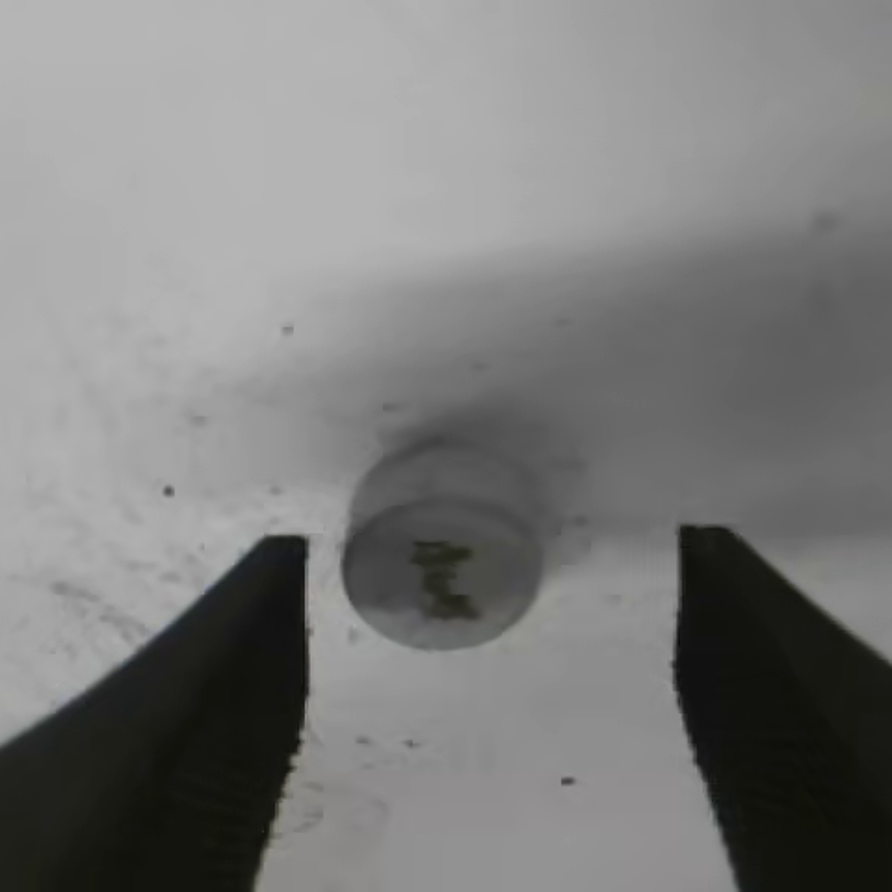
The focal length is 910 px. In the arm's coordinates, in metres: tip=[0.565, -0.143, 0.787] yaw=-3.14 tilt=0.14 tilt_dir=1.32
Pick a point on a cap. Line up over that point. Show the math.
Cap: at (443, 565)
Going straight down, the gripper lands at: (498, 578)
Gap right in the picture ~ -0.008 m
Gap up in the picture ~ 0.002 m
Picture right, in the arm's axes = (cos(yaw), sin(yaw)) = (cos(-3.14), sin(-3.14)) = (-1.000, -0.002)
Picture up, in the arm's axes = (-sin(yaw), cos(yaw)) = (0.002, -1.000)
Move = gap right * picture right + gap up * picture up = -0.008 * (-1.000, -0.002) + 0.002 * (0.002, -1.000) = (0.008, -0.002) m
Goal = tip + move = (0.565, -0.143) + (0.008, -0.002) = (0.573, -0.145) m
Length of the move = sqrt(0.008**2 + (-0.002)**2) = 0.008 m
Lined up to begin with (within 0.02 m)? 0.008 < 0.02, so yes
